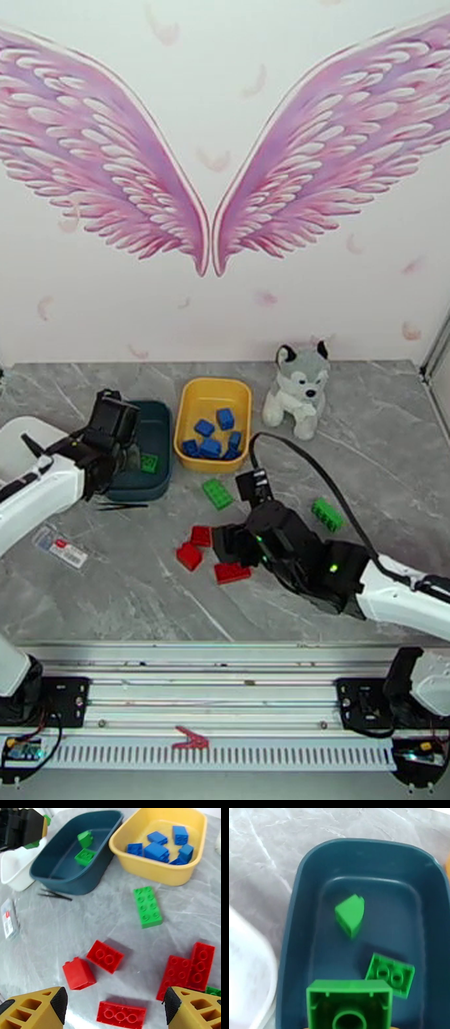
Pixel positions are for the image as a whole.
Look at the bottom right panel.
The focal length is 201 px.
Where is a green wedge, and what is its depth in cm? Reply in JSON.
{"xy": [350, 914], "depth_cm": 21.1}
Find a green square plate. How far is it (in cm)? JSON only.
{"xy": [390, 974], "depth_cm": 20.3}
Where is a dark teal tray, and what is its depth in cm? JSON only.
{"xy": [366, 849], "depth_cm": 21.4}
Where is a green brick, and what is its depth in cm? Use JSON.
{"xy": [349, 1022], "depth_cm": 7.6}
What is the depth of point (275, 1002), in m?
0.160
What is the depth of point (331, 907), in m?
0.245
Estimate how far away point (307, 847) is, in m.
0.280
